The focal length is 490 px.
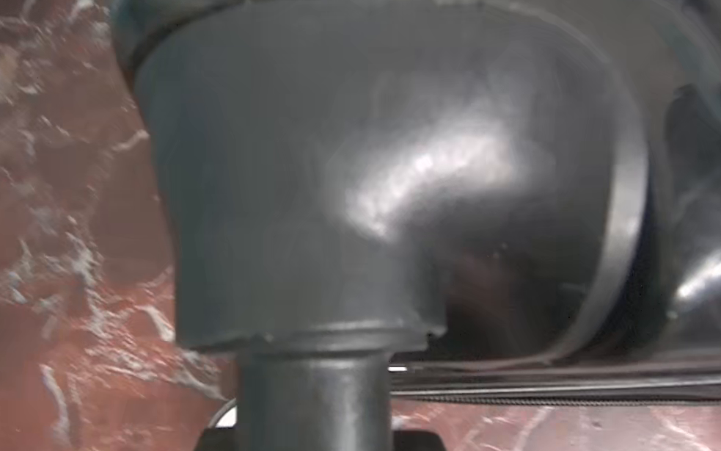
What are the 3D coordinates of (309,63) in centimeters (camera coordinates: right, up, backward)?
(-0.6, 1.8, -5.7)

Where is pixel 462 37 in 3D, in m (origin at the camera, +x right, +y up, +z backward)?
(0.012, 0.021, -0.061)

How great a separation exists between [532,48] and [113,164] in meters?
0.30

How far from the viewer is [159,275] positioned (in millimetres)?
287

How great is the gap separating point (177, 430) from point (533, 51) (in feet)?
0.89

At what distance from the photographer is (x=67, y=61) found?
312 millimetres

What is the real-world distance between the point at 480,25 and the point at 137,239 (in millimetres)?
276

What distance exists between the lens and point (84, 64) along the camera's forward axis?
313mm

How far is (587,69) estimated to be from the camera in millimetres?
64

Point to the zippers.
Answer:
[569,392]

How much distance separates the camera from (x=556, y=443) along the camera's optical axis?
0.29 m

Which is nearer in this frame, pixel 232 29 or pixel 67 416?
pixel 232 29

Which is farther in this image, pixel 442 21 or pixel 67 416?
pixel 67 416

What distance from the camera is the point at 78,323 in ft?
0.90

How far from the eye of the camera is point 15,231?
0.28m

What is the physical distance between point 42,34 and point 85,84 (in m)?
0.05

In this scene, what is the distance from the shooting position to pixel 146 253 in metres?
0.29

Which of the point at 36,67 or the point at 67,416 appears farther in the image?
the point at 36,67
